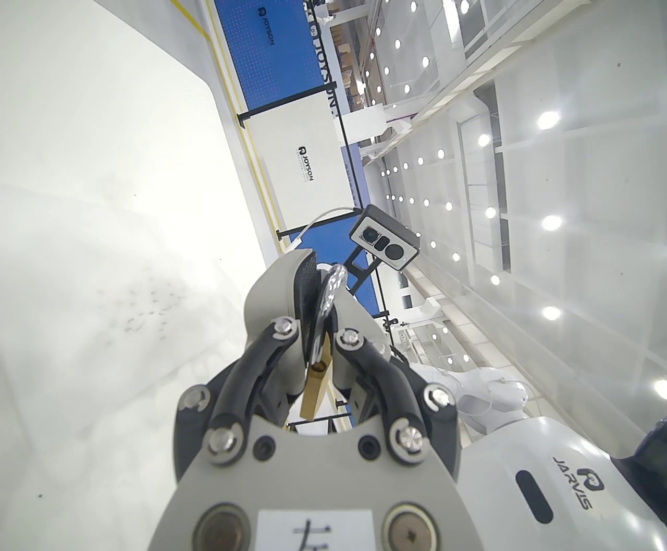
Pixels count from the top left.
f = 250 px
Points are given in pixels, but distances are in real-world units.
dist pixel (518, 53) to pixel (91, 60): 977 cm
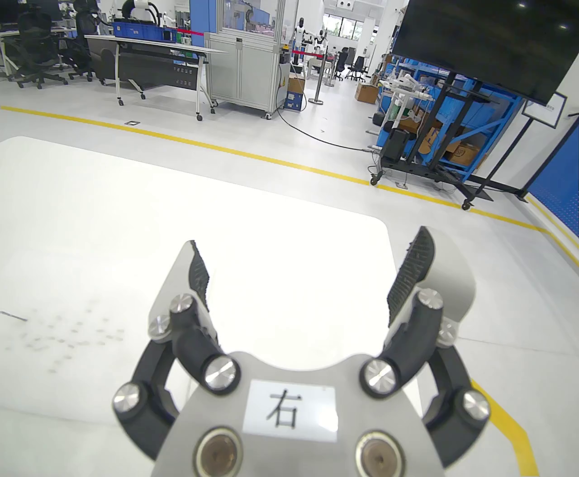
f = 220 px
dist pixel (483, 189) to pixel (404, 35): 205 cm
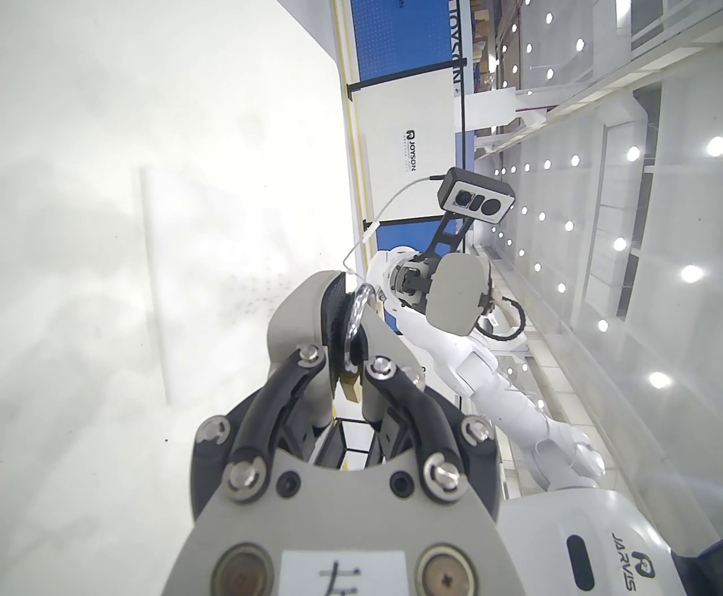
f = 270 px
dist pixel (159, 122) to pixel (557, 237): 862 cm
